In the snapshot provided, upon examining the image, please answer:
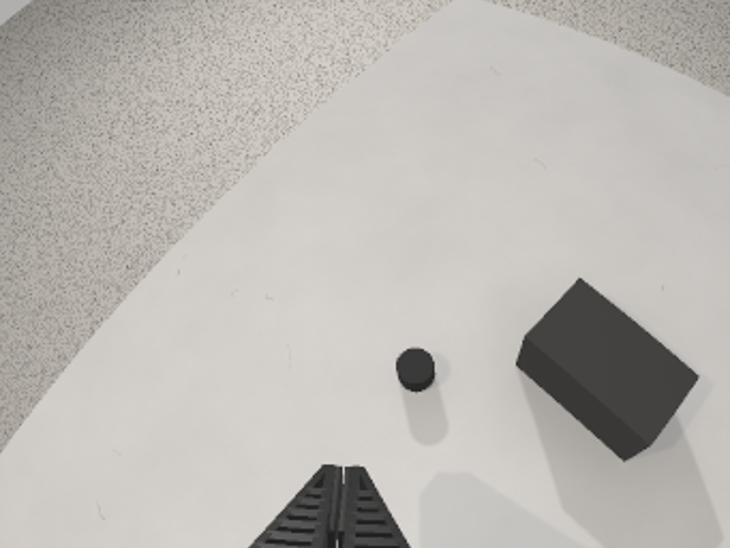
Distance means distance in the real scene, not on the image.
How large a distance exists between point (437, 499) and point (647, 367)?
0.322 feet

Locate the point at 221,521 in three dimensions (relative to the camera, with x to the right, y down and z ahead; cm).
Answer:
(-6.3, 10.6, 19.4)

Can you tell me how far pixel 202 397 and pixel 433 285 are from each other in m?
0.123

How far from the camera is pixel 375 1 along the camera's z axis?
76.11 inches

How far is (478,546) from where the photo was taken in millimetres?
174

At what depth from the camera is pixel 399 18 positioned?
1828 mm

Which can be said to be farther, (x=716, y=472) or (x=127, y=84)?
(x=127, y=84)

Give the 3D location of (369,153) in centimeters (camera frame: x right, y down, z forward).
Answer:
(0.2, -7.1, 29.2)

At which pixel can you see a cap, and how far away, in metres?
(416, 369), 0.206 metres

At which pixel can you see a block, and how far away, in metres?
(604, 371), 0.173 metres

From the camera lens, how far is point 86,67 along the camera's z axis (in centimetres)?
211.5

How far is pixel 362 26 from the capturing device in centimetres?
182.6

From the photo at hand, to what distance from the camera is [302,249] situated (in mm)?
262

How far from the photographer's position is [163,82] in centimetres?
185.8

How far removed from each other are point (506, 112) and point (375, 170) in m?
0.092

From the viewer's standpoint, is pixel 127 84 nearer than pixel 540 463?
No

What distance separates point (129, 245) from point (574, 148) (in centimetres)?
140.4

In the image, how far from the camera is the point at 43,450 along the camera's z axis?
0.222 metres
